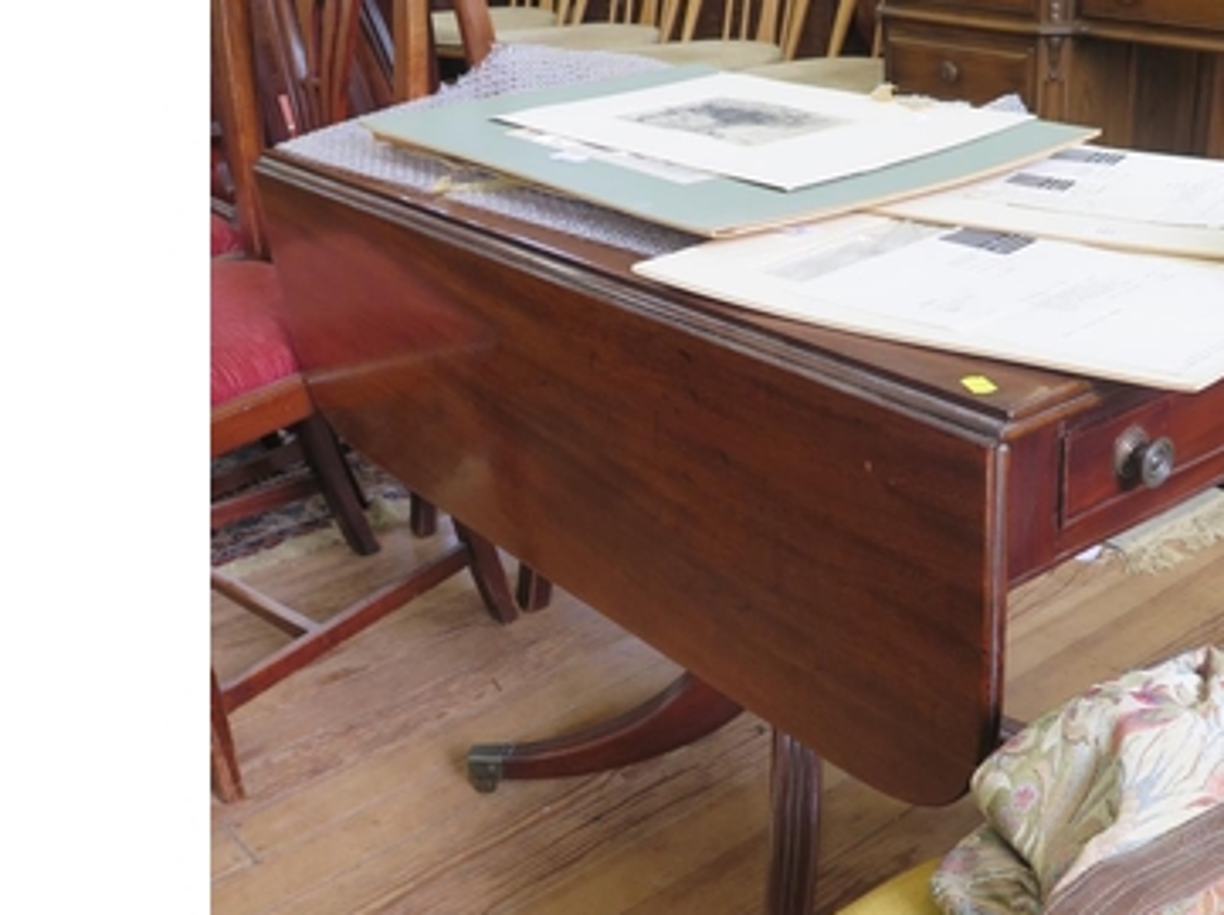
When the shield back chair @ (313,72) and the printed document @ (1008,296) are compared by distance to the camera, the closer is the printed document.
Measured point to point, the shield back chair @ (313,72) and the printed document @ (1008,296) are 1.17 m apart.
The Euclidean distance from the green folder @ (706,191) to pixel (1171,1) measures 1.72 m.
